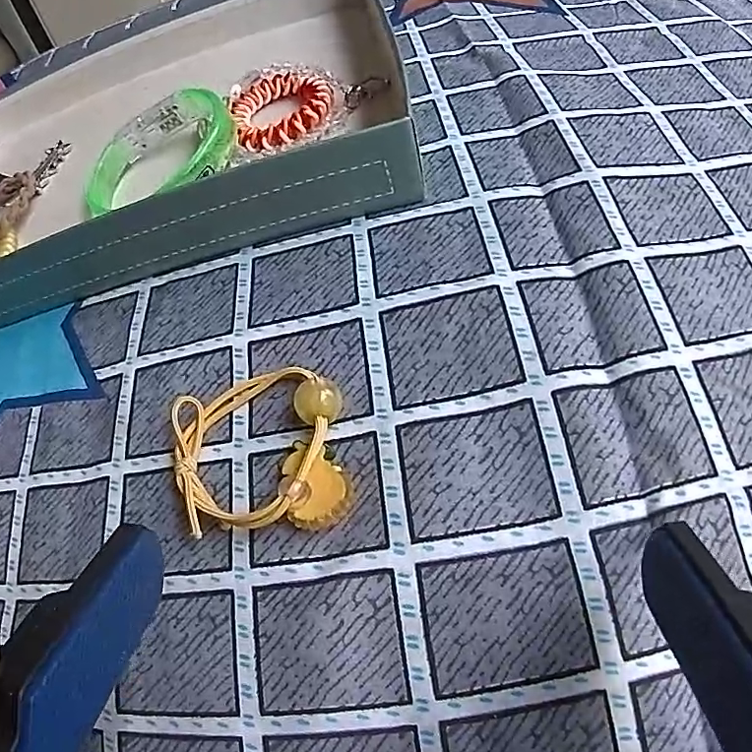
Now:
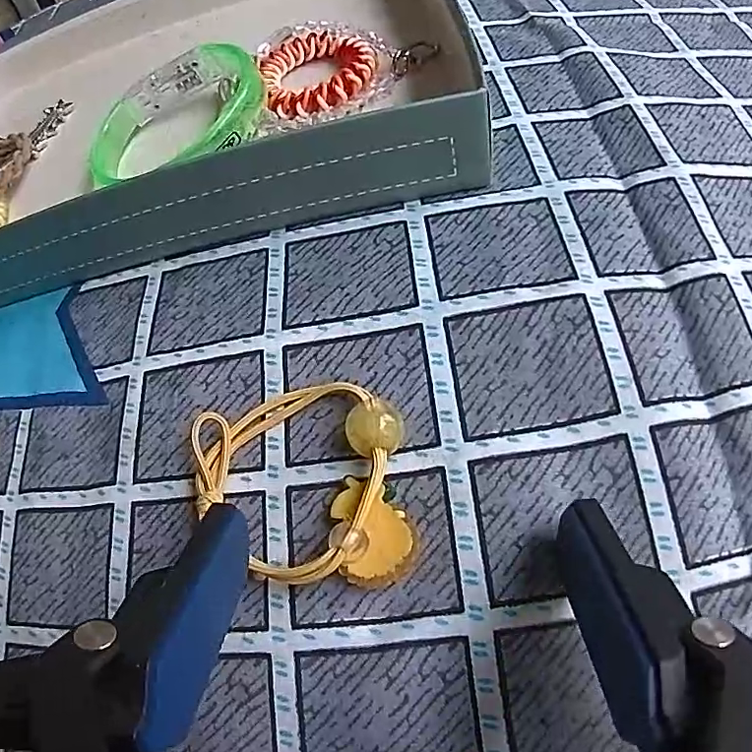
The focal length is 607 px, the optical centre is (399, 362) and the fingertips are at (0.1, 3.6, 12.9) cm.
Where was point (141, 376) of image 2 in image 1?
[132, 373]
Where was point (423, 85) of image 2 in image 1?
[373, 115]
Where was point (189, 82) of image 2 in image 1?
[171, 123]
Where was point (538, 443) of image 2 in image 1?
[455, 409]
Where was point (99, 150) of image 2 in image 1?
[95, 184]
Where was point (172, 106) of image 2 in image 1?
[157, 145]
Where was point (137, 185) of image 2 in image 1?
[126, 213]
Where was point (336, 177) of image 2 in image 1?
[291, 200]
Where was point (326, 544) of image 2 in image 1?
[277, 494]
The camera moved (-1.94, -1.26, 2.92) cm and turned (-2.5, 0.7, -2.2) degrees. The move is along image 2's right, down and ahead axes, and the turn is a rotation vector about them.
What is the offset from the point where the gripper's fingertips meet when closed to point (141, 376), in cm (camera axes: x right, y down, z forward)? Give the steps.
In image 1: (132, 373)
Lens distortion: large, but it has little effect on this depth
With the camera's turn undone = (132, 373) rotated by (2.5, -0.7, 2.2) degrees = (123, 336)
Shift in y = 336 - 376 = -40 px
Pixels from centre = 336 - 362 = -26 px
Depth = (focal length * move down - pixels from centre * move ahead) / shift = (607 * (-1.26) - (-26) * 2.92) / (-40) = (-764.82 - (-75.92)) / (-40) = -688.9 / (-40) = 17.2 cm
Right of the camera: about -7.8 cm
Down from the camera: about 0.4 cm
From the fingertips = (right, down, depth) - fingertips = (-7.8, 0.4, 17.2) - (0.1, 3.6, 12.9) = (-7.9, -3.2, 4.3) cm
If I closed now, would that point be between the fingertips? no
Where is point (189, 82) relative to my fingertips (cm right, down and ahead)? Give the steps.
In image 1: (171, 123)
Lens distortion: too large to triangulate
Depth by eye: about 22.0 cm
Right of the camera: about -8.7 cm
Down from the camera: about -11.5 cm
From the fingertips = (right, down, depth) - fingertips = (-8.7, -11.5, 22.0) - (0.1, 3.6, 12.9) = (-8.8, -15.1, 9.1) cm
If I closed now, would that point be between the fingertips? no
